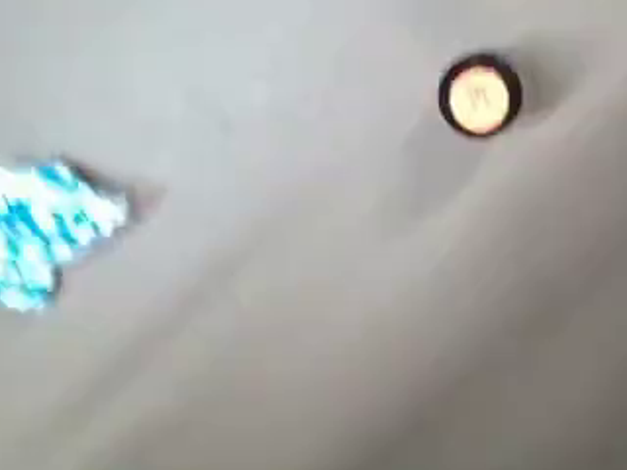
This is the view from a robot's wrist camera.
How far back from the lens is the orange cap?
A) 10.4 centimeters
B) 72.7 centimeters
C) 19.9 centimeters
D) 38.0 centimeters
D
is the orange cap thinner than 6 centimeters across
A) Yes
B) No
A
camera to the crumpled blue-and-white sachet distance pls
A) 26.2 centimeters
B) 178.0 centimeters
C) 49.6 centimeters
D) 93.9 centimeters
C
